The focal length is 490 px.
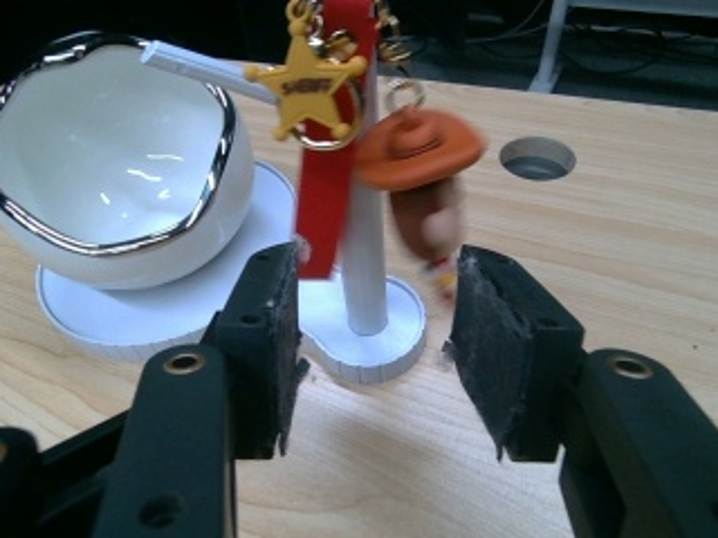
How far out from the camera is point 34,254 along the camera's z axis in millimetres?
227

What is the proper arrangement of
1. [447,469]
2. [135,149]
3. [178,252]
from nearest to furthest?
[447,469]
[178,252]
[135,149]

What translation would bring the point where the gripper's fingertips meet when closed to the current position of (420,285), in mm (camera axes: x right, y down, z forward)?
(30, 3, 162)

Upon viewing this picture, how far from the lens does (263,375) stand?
0.246ft

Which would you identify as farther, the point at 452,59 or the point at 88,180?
the point at 452,59

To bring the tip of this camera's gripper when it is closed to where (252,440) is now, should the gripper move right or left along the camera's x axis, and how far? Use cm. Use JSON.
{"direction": "left", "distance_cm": 2.1}

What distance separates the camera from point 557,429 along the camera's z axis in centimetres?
7.8

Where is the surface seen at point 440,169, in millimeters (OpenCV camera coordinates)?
(21, -26, 130)

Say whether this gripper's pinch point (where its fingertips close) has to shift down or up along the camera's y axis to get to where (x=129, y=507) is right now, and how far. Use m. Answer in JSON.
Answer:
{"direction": "down", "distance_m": 0.017}

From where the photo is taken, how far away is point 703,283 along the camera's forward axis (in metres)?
0.261

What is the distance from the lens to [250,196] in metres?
0.265

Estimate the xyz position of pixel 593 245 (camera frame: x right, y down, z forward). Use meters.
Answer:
(0.134, -0.013, 0.284)

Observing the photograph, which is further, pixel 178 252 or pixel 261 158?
pixel 261 158

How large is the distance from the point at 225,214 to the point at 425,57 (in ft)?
5.559

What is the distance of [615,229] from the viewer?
290 mm

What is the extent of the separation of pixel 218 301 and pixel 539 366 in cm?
21.5

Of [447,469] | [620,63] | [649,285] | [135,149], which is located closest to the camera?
[447,469]

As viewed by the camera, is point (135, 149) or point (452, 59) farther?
point (452, 59)

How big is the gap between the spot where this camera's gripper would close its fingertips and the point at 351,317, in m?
0.125

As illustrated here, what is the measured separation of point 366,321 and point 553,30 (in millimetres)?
1440

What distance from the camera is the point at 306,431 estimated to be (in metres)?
0.225

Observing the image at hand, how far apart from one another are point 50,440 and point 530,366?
0.813 feet

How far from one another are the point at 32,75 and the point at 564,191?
1.004 ft

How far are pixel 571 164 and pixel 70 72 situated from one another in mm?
305

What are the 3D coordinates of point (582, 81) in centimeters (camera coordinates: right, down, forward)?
(69.4, -58.4, 154.3)

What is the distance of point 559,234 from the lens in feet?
0.958

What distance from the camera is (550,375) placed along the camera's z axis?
0.075 metres
